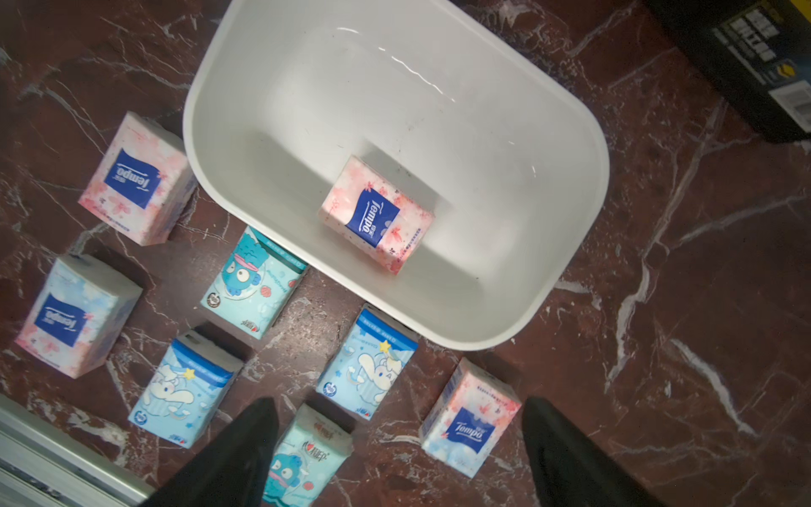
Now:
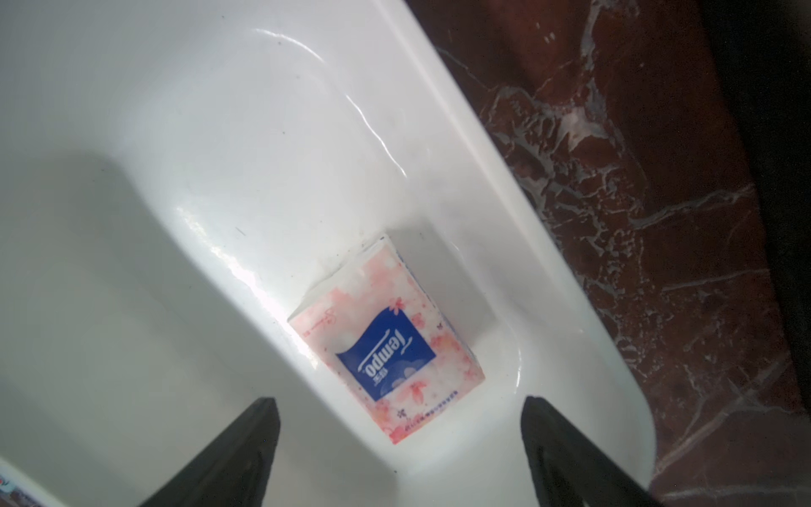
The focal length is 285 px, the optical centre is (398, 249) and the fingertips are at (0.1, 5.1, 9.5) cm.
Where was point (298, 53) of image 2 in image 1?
[346, 34]
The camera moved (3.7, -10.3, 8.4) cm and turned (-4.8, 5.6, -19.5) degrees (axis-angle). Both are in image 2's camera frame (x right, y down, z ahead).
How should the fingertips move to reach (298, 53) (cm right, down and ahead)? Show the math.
Same point in image 1: (346, 34)
Lens distortion: small, but non-square pixels can throw off triangulation
Estimated depth: about 11.9 cm
Right of the camera: about -4.2 cm
Down from the camera: about -7.7 cm
Offset = (right, down, depth) - fingertips = (-4.2, -7.7, 11.9) - (0.1, 5.1, 9.5) = (-4.3, -12.8, 2.4) cm
Between the fingers? no
